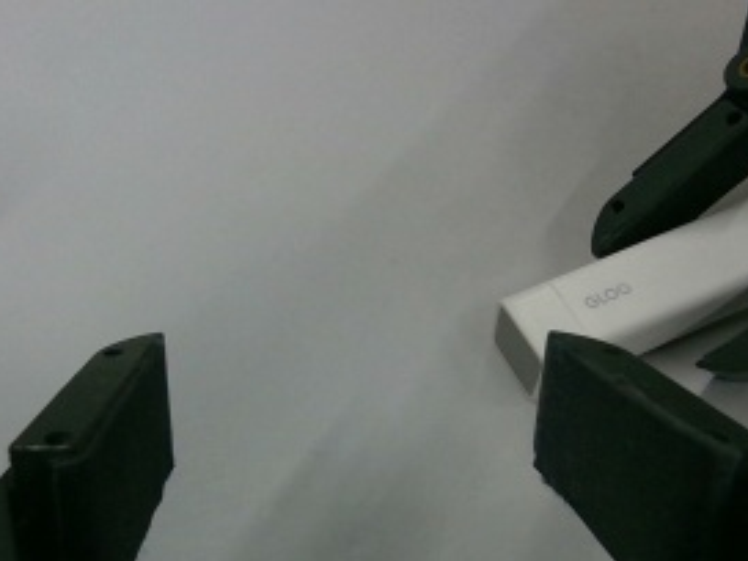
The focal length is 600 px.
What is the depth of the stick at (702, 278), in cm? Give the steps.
Real span ≈ 2.2 cm
Endpoints: (681, 230), (720, 318)
Apparent span = √((720 − 681)² + (318 − 230)²) = 96 px
Distance = focal length × real span / apparent span = 600 × 2.2 / 96 = 13.8 cm
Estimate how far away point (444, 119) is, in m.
0.20
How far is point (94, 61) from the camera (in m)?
0.24
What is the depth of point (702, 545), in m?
0.07
